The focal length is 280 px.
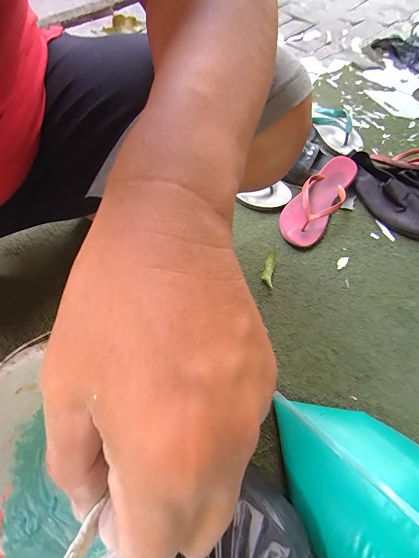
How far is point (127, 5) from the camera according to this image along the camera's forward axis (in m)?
1.226

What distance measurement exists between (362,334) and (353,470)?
0.752 ft

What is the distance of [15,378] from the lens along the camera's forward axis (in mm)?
317

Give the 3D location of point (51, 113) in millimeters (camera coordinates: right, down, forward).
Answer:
(-164, -172, 285)

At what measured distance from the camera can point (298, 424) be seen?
15.18 inches

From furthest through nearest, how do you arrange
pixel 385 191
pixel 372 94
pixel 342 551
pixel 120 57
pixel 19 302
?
pixel 372 94, pixel 385 191, pixel 19 302, pixel 342 551, pixel 120 57

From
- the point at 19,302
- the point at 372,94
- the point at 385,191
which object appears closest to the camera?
the point at 19,302

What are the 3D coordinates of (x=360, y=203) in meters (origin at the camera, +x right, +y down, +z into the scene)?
(0.350, -0.176, 0.638)

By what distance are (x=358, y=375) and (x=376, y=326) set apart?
10.2 centimetres

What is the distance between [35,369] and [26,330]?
0.184m

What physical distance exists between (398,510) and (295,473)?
11.2 centimetres

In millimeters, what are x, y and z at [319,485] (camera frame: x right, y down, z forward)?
(137, 257, 341)

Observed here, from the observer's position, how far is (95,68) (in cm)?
27.7

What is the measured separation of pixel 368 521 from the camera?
0.303 metres

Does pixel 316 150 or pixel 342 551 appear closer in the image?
pixel 342 551

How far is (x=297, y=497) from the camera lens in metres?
0.349

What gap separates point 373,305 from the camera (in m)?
0.518

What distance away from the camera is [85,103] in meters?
0.276

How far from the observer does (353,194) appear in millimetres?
650

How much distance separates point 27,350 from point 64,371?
0.287 metres

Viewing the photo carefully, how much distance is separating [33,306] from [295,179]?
616mm

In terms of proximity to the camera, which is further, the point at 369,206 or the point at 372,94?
the point at 372,94

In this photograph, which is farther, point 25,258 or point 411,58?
point 411,58
